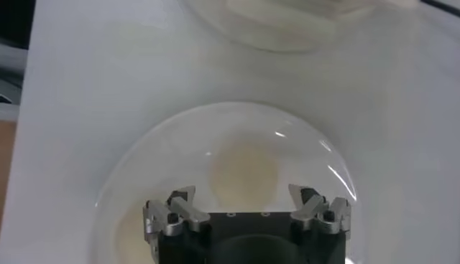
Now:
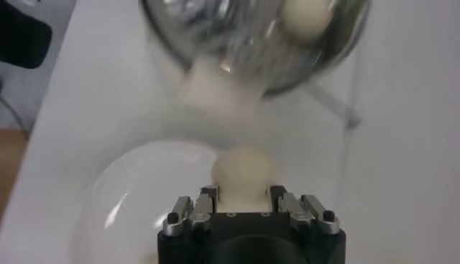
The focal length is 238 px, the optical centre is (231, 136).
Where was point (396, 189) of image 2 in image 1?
out of view
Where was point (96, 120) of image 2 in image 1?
[103, 91]
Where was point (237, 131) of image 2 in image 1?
[306, 94]
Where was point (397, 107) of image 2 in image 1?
out of view
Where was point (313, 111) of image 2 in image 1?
[416, 56]
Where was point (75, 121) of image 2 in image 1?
[74, 96]
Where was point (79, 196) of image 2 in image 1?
[91, 202]
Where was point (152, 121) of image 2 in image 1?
[181, 88]
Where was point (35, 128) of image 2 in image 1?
[22, 110]
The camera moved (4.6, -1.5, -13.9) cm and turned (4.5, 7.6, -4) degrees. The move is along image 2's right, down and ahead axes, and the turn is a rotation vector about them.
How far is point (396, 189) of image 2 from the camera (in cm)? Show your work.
Same point in image 1: out of view, so can't triangulate
Depth by eye ≈ 55.4 cm
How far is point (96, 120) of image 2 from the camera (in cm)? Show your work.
Same point in image 1: (103, 91)
Lens distortion: small
Corrected for the turn = (103, 91) rotated by (-4.5, -7.6, 4) degrees = (64, 97)
Shift in x = 64 - 96 = -32 px
Pixels from centre = 64 - 231 = -167 px
Depth = (focal length · move right - pixels from centre · move ahead) / shift = (238 · 4.6 - (-167) · (-13.9)) / (-32) = (1094.8 - 2321.3) / (-32) = -1226.5 / (-32) = 38.3 cm
